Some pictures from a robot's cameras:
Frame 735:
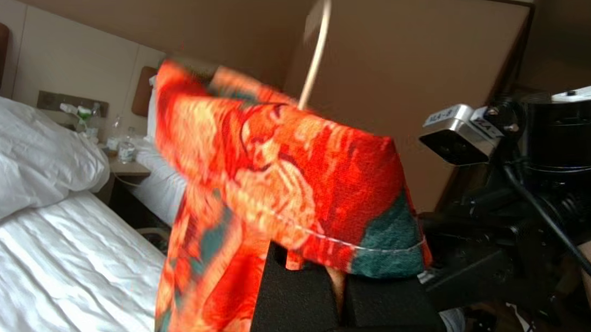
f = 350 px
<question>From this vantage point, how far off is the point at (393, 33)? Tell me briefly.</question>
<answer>Approximately 2.69 meters.</answer>
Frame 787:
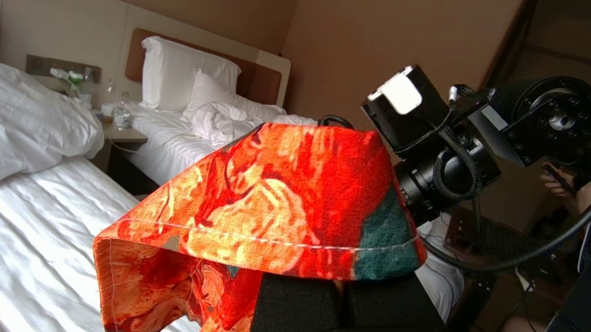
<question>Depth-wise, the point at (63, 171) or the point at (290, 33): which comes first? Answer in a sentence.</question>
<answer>The point at (63, 171) is nearer the lens.</answer>
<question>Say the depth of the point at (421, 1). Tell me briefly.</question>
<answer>Approximately 2.48 meters.</answer>
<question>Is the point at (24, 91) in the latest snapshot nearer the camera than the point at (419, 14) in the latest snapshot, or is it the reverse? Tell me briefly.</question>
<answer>the point at (24, 91) in the latest snapshot</answer>
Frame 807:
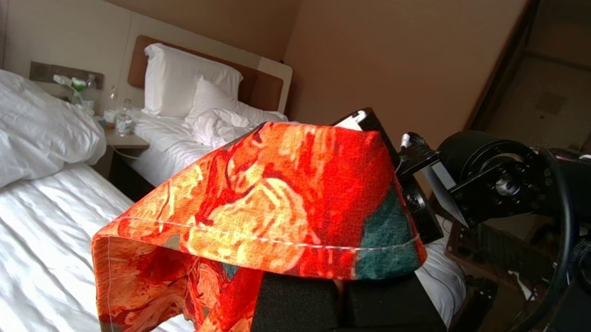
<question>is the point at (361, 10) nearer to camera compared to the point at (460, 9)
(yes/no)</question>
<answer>no</answer>
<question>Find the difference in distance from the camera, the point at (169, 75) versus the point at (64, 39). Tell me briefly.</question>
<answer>Around 0.37 meters deeper.</answer>
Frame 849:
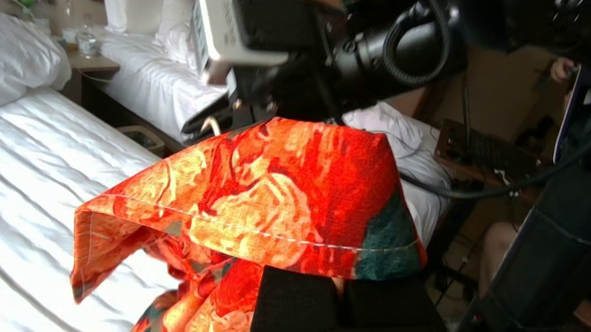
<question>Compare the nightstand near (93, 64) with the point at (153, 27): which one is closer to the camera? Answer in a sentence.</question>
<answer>The nightstand near (93, 64) is closer.</answer>
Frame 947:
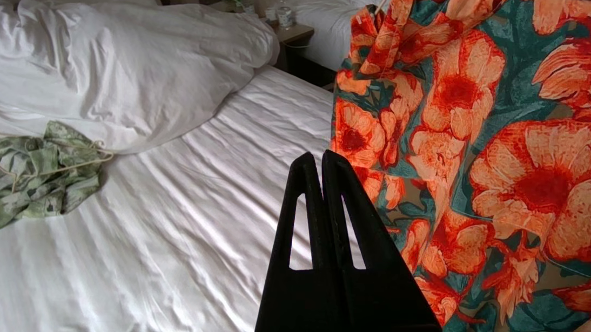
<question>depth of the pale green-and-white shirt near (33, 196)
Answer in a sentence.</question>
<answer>That's 0.78 meters.</answer>
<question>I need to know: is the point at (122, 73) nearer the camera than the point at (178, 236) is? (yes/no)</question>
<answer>no</answer>
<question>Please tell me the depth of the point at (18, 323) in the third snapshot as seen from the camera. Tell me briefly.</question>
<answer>Looks like 0.54 meters.</answer>
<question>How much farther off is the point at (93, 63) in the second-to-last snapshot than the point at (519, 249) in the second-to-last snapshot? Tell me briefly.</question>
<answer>Roughly 1.19 meters.</answer>
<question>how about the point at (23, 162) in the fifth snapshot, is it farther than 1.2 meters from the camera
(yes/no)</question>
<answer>no</answer>
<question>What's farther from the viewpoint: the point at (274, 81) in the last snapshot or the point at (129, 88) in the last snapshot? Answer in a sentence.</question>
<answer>The point at (274, 81) in the last snapshot, it's more distant.</answer>
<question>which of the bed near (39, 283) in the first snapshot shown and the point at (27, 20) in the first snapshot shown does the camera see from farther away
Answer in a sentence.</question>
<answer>That's the point at (27, 20) in the first snapshot shown.</answer>
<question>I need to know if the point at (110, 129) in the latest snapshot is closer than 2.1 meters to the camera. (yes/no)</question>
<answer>yes</answer>
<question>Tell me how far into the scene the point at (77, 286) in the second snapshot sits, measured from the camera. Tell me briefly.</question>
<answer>Roughly 0.64 meters from the viewpoint.</answer>
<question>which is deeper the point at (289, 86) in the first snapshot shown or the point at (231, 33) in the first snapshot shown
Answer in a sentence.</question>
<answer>That would be the point at (289, 86) in the first snapshot shown.</answer>
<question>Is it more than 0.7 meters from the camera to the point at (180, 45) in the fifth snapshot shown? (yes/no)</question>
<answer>yes</answer>
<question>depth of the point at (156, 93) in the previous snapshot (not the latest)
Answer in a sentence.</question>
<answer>It's 1.55 meters away.</answer>
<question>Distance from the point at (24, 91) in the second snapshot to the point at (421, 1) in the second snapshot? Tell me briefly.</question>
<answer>2.43 meters or so.</answer>
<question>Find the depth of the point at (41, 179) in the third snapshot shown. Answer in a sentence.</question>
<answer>I'd say 0.96 meters.</answer>
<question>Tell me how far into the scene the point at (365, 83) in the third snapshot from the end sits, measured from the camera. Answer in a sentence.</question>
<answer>It's about 2.78 meters away.</answer>
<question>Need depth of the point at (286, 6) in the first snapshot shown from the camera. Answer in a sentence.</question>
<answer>Its depth is about 2.82 meters.</answer>
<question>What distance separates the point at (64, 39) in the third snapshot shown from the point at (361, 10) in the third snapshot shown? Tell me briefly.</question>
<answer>About 2.03 meters apart.</answer>
